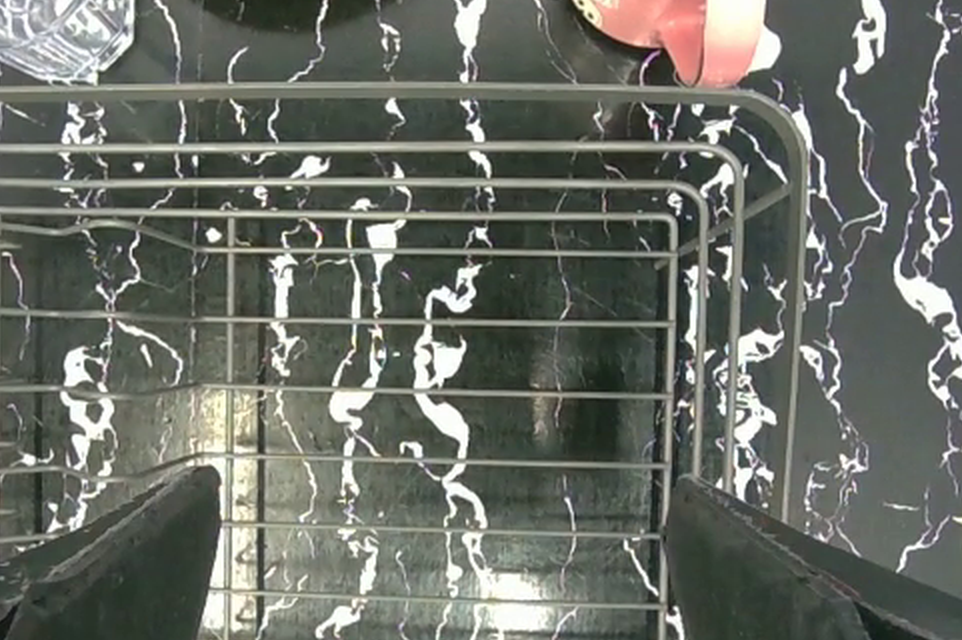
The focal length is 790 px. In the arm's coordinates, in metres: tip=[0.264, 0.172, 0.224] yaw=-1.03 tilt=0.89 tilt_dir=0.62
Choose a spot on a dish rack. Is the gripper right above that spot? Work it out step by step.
Dish rack: pixel (443, 319)
Going straight down, the gripper lands at: (485, 441)
Error right in the image ~ -0.019 m
Error up in the image ~ 0.057 m
Image right, in the arm's axes = (cos(yaw), sin(yaw)) = (cos(-1.03), sin(-1.03)) = (0.515, -0.857)
Image up, in the arm's axes = (-sin(yaw), cos(yaw)) = (0.857, 0.515)
Move = error right * image right + error up * image up = -0.019 * (0.515, -0.857) + 0.057 * (0.857, 0.515) = (0.039, 0.046) m
Goal = tip + move = (0.264, 0.172) + (0.039, 0.046) = (0.303, 0.218) m
Distance to move = sqrt(0.039**2 + 0.046**2) = 0.060 m
Lined up (within 0.02 m)? 0.060 >= 0.02, so no
